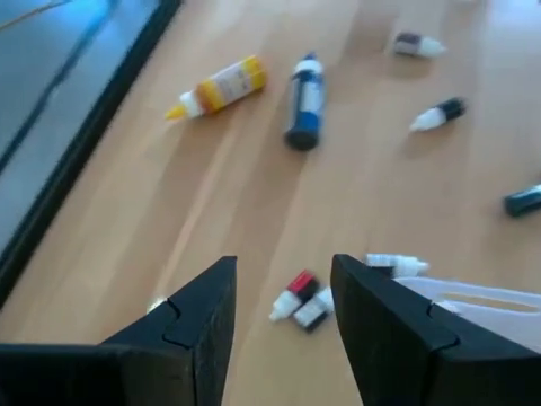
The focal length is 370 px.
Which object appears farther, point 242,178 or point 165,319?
point 242,178

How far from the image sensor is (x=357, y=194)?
34.7 cm

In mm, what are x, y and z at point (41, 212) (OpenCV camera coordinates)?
(-243, 10, 366)

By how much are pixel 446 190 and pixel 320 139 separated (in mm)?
126

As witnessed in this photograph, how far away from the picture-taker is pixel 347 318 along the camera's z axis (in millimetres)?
92

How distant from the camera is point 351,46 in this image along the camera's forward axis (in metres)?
0.433

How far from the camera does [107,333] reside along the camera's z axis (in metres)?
0.315

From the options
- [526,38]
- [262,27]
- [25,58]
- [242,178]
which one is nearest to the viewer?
[242,178]

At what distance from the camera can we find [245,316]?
30.8 centimetres

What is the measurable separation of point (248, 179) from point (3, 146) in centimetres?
193.8

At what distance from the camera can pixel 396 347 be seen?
0.226 feet

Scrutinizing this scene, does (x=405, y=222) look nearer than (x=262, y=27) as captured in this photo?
Yes

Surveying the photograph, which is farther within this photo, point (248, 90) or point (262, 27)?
point (262, 27)

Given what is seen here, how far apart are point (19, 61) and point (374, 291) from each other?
263.9cm

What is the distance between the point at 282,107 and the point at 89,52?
2065mm

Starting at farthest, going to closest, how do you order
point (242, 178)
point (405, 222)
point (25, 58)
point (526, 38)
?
1. point (25, 58)
2. point (526, 38)
3. point (242, 178)
4. point (405, 222)

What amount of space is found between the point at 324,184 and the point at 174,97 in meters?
0.216

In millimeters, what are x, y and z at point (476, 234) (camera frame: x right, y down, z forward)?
(171, 26, 317)

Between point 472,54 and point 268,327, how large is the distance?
353mm

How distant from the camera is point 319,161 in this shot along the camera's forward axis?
14.50 inches

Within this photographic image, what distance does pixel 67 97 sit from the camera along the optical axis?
1.860 metres

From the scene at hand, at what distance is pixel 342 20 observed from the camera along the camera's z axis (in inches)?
17.93

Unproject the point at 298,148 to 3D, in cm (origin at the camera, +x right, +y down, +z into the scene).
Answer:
(2.7, -5.5, 37.3)
